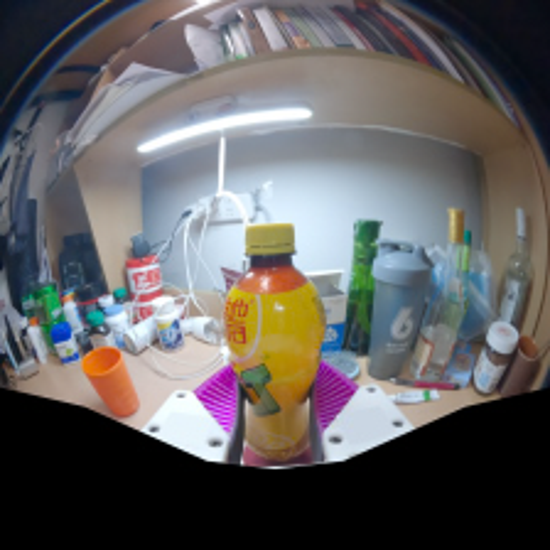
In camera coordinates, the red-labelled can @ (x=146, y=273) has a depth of 476 millimeters.
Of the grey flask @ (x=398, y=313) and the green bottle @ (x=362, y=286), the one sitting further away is the green bottle.
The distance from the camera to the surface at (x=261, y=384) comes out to 90 millimeters.
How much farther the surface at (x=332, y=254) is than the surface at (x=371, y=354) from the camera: 254 millimeters.
